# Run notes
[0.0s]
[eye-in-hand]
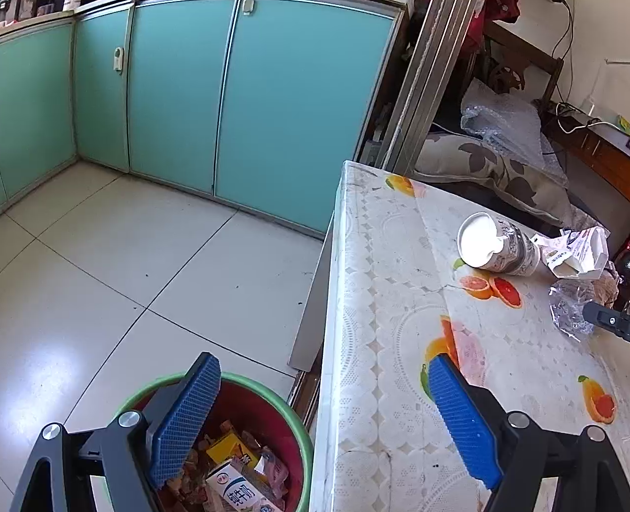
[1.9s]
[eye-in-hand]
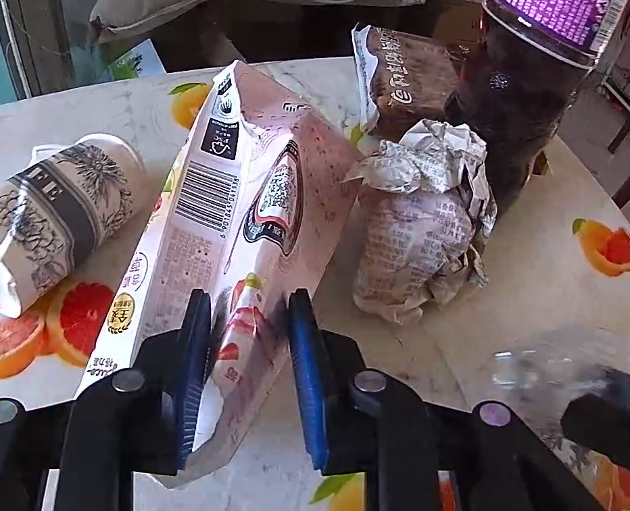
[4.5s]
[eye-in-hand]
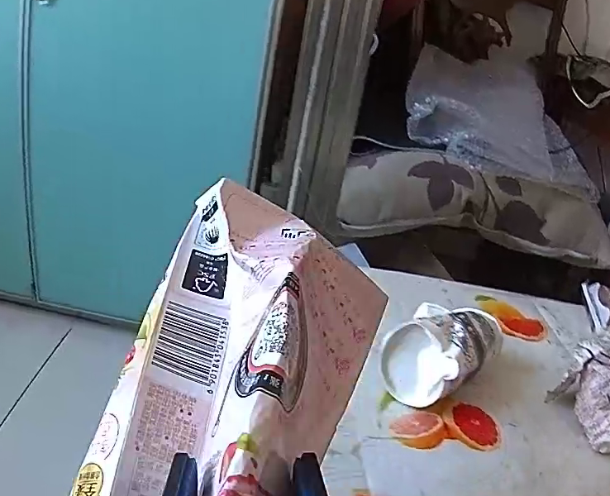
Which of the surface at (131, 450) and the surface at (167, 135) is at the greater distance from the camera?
The surface at (167, 135).
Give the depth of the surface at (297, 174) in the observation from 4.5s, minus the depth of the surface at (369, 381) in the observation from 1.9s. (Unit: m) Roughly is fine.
0.47 m.
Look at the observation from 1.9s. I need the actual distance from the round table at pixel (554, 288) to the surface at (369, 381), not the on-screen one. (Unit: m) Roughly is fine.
0.19 m.
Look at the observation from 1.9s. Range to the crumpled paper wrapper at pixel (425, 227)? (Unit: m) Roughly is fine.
0.16 m.
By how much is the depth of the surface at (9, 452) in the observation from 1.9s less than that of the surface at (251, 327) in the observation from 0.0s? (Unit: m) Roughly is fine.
0.64 m.
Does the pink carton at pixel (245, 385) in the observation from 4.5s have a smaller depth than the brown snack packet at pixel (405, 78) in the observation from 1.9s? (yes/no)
Yes.
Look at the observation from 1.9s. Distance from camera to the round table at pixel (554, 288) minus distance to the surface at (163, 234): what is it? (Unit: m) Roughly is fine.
0.09 m.
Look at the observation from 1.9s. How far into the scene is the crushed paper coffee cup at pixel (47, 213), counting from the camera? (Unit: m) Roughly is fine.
0.13 m.
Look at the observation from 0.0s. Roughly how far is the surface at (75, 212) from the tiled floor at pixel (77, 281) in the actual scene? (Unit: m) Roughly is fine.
0.36 m.
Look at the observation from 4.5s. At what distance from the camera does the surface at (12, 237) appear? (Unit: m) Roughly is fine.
0.90 m.
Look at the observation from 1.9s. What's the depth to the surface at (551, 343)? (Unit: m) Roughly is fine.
0.20 m.
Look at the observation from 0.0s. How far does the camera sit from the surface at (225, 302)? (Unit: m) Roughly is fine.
0.73 m.
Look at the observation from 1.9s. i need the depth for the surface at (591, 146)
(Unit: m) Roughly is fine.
1.22 m.
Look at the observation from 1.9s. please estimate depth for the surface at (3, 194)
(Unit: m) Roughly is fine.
0.13 m.
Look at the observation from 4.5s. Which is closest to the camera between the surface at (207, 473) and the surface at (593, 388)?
The surface at (207, 473).
